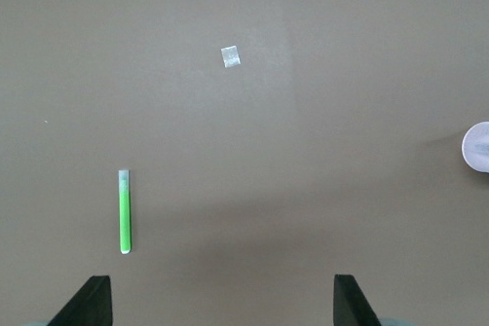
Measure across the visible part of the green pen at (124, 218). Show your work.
Actual size: about 13.2 cm
Edges: (123, 169), (126, 253)
Apparent size = sqrt((126 - 123)^2 + (253 - 169)^2) = 84 px
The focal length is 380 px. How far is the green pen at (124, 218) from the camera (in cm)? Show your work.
Distance from the camera = focal length * actual size / apparent size = 380 * 13.2 / 84 = 59.7 cm
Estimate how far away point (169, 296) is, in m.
0.60
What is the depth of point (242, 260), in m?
0.60
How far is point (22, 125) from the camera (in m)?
0.58
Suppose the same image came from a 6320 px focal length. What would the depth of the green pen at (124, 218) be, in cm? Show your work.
Distance from the camera = focal length * actual size / apparent size = 6320 * 13.2 / 84 = 993.1 cm
